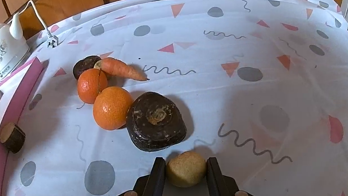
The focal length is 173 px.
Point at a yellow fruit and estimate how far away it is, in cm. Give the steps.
Position in the image: (186, 172)
Edge pixels: (184, 152), (189, 187)
Apparent size = √((189 − 184)² + (187 − 152)²) = 35 px
Real size ≈ 2.4 cm
Distance from the camera = focal length × real size / apparent size = 173 × 2.4 / 35 = 11.9 cm
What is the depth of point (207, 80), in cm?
18.8
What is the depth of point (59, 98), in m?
0.193
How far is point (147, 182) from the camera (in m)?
0.089
